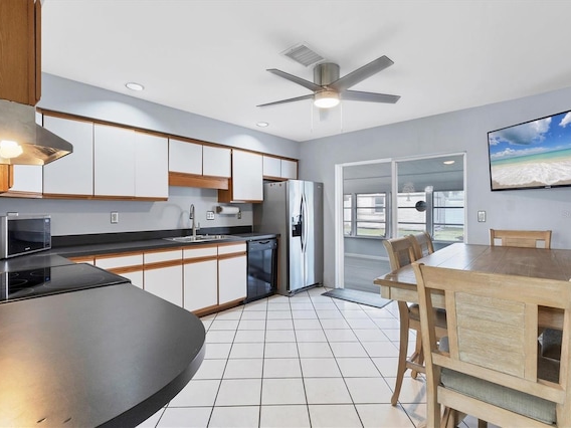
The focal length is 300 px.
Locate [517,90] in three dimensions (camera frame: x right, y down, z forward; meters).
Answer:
(2.30, -1.22, 3.10)

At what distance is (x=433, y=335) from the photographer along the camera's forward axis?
134 centimetres

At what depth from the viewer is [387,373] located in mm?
2294

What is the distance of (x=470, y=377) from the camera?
126cm

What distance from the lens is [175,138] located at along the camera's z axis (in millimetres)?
3514

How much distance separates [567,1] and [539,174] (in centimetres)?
169

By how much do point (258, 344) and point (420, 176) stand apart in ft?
10.3

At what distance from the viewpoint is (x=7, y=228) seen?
213cm

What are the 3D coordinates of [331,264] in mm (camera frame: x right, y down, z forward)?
(707, 794, 4774)

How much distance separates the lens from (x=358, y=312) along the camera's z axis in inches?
142

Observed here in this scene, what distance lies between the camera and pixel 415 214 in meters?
5.25

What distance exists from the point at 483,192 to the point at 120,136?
3.98 m

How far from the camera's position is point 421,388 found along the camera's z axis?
212cm

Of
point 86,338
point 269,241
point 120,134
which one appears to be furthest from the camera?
point 269,241

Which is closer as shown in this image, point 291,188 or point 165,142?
point 165,142

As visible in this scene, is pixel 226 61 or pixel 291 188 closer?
pixel 226 61

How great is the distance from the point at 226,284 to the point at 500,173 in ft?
10.7

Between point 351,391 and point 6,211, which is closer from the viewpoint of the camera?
point 351,391

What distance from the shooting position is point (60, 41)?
2.08 metres

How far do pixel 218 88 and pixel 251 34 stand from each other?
987 mm

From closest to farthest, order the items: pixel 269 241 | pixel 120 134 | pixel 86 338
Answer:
pixel 86 338 < pixel 120 134 < pixel 269 241

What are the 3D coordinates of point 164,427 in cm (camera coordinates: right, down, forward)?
(-69, 121, 170)

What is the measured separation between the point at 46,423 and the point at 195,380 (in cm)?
195
